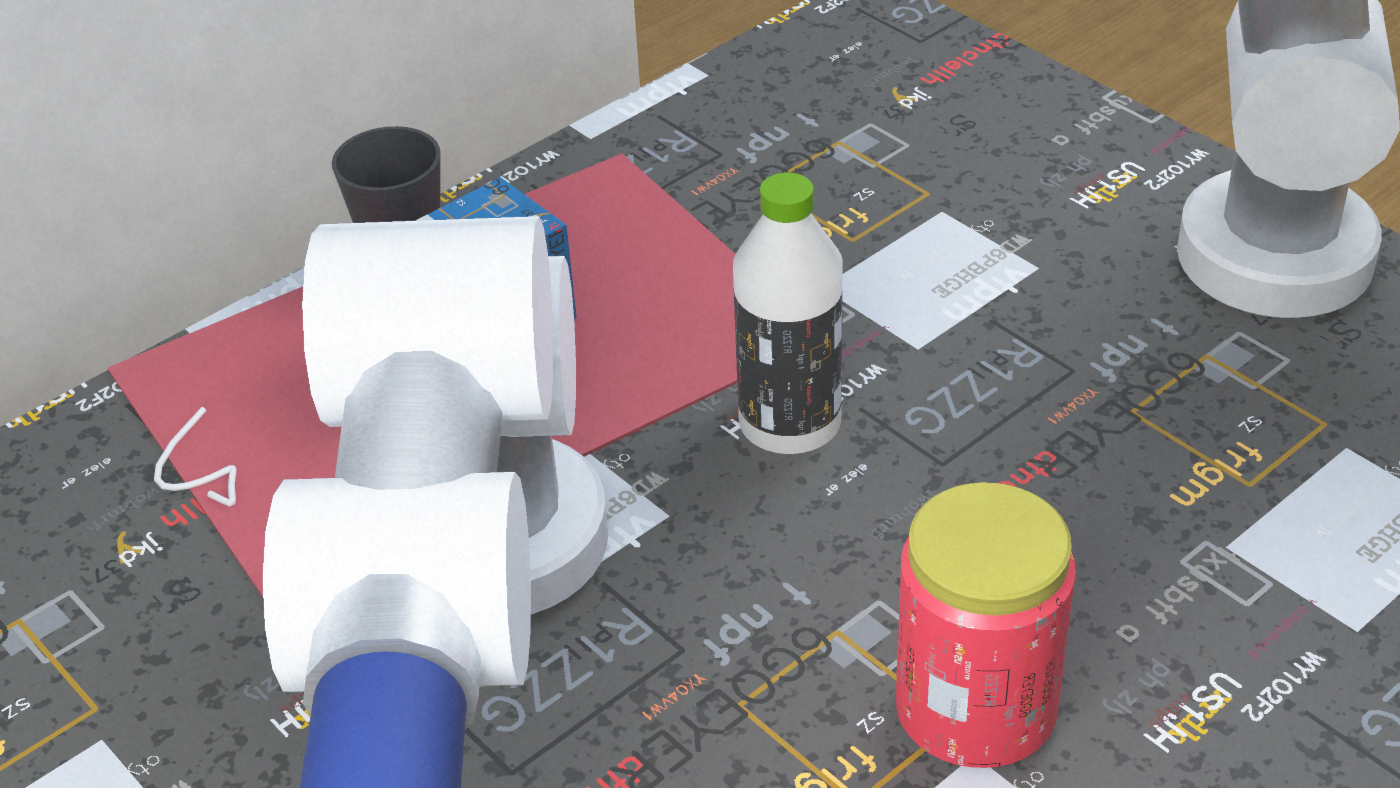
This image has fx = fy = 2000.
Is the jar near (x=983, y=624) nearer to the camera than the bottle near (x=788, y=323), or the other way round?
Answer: Going with the jar.
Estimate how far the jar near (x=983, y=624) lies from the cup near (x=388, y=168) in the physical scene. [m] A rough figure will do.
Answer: Approximately 0.6 metres.
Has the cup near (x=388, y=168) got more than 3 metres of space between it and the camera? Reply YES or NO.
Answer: NO.
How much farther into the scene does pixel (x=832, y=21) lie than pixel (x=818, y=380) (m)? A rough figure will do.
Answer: About 0.4 metres.
